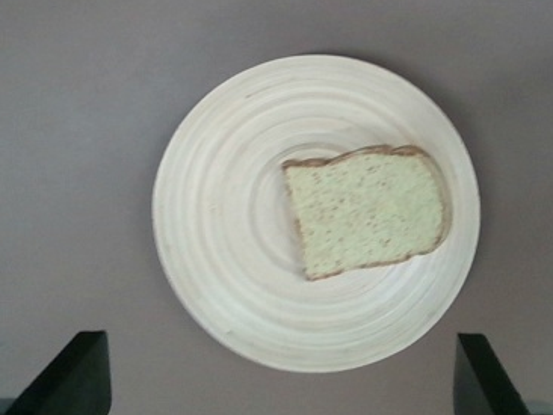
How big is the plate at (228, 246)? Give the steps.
Actual span ~ 29.9 cm
Edges: (153, 214), (479, 214)
Span in the image = 479 - 153 = 326 px
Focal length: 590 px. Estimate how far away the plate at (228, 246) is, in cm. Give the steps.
Distance = focal length * actual span / span in the image = 590 * 29.9 / 326 = 54.1 cm
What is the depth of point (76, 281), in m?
0.59
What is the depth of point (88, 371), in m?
0.14
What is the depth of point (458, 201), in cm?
53.2
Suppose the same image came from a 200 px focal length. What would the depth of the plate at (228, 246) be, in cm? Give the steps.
Distance = focal length * actual span / span in the image = 200 * 29.9 / 326 = 18.3 cm
